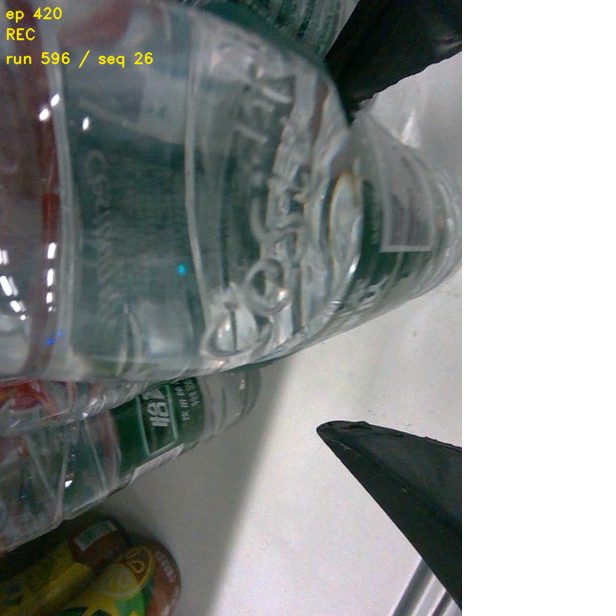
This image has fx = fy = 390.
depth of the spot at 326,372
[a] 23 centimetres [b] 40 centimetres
[a]
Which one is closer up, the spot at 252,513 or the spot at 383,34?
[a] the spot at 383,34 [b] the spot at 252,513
[a]
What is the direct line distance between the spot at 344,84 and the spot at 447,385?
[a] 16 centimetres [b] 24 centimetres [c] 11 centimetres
[a]
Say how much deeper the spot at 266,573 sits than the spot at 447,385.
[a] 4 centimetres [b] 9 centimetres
[b]
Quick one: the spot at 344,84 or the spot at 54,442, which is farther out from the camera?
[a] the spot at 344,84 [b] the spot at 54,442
[b]
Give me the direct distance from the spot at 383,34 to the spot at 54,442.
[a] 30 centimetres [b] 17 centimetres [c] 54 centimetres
[b]
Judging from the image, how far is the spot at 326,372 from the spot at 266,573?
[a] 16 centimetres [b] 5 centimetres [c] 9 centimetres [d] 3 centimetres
[a]
